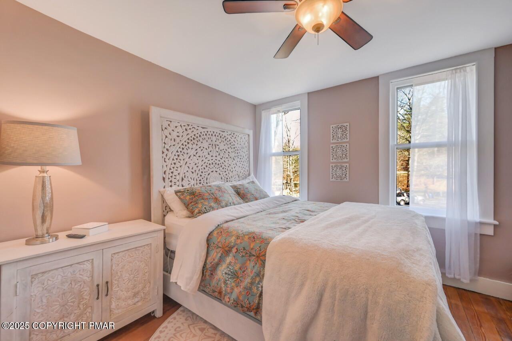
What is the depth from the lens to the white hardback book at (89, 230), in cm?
146.4
